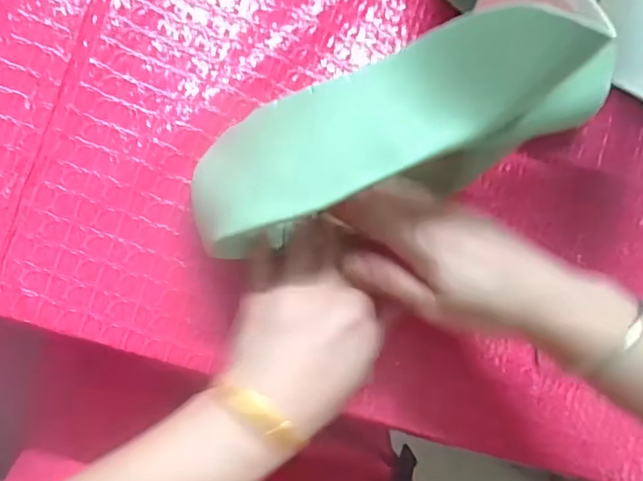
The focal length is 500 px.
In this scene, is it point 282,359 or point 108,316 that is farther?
point 108,316

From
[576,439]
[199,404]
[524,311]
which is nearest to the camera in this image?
[199,404]

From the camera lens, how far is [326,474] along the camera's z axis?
0.44m

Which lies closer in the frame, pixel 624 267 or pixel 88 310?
pixel 88 310

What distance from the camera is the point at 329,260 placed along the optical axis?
0.29 metres

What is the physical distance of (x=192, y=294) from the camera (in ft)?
0.99

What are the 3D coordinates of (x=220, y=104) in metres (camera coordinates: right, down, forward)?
(-0.066, -0.085, 0.327)

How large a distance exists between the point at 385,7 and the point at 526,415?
0.961 feet

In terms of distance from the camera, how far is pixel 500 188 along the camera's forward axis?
373 mm

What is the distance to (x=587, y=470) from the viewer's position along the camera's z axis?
35.1 centimetres

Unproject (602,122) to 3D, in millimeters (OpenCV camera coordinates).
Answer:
(196, -80, 404)

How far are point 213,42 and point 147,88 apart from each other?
5.4cm

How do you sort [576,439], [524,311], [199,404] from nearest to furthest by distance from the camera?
[199,404], [524,311], [576,439]

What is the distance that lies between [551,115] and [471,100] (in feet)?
0.19

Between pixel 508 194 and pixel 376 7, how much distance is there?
6.16 inches

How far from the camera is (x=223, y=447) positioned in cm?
22.2

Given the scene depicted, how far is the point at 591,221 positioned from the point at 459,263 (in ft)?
0.55

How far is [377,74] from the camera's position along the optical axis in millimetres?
244

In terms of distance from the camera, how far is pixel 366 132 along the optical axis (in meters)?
0.24

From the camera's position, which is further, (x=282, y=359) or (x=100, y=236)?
(x=100, y=236)

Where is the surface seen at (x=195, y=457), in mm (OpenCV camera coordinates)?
(-58, 101, 217)

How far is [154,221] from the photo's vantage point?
1.000 feet

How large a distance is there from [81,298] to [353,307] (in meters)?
0.16
